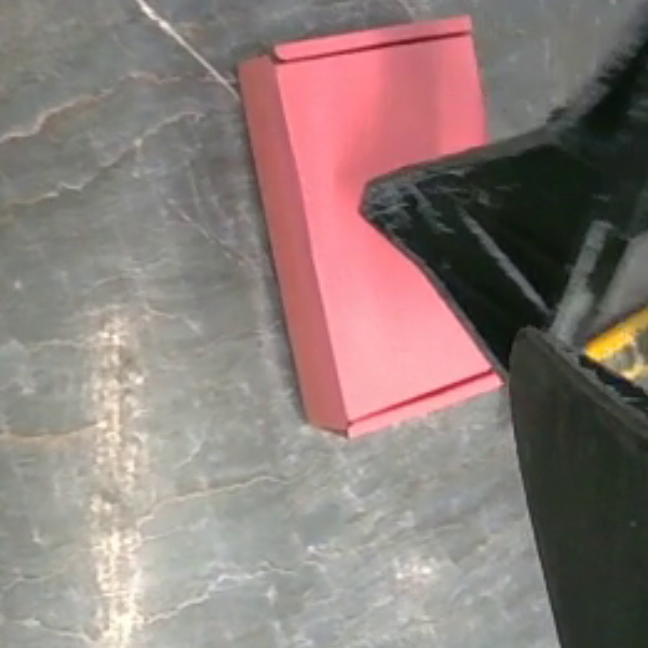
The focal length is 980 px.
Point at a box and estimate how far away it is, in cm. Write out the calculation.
Position in the image: (353, 108)
Edges: (352, 32), (415, 415)
Size in the image = sqrt((415 - 352)^2 + (415 - 32)^2) = 388 px
Actual size ≈ 12.9 cm
Distance = focal length * actual size / size in the image = 980 * 12.9 / 388 = 32.6 cm
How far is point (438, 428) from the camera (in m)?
0.364
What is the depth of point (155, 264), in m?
0.317
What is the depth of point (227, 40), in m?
0.328
